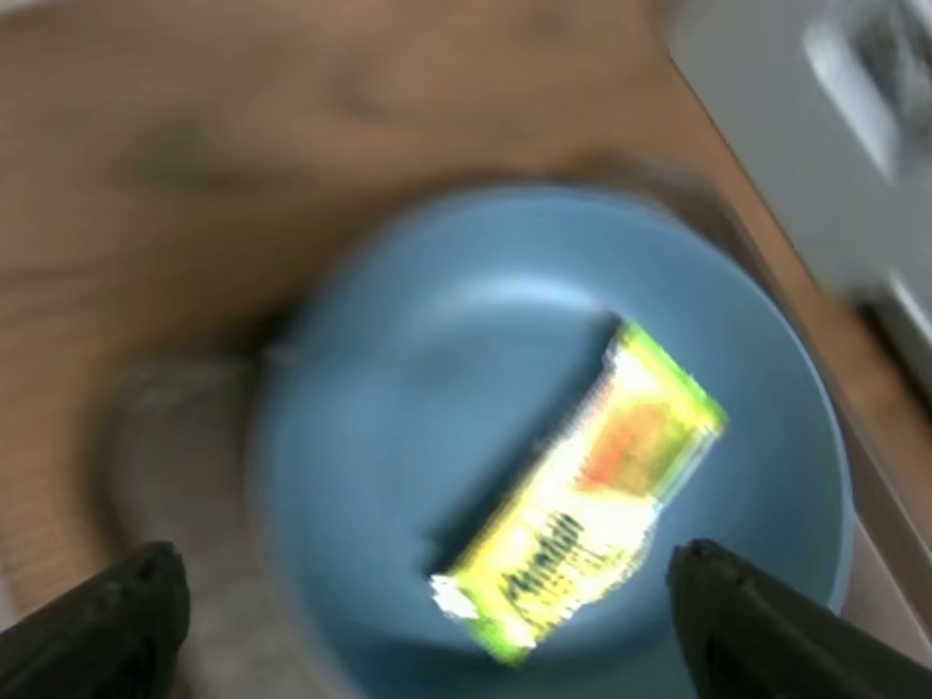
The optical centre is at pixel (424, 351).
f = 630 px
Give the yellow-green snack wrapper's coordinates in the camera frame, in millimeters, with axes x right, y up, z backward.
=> (50, -72, -234)
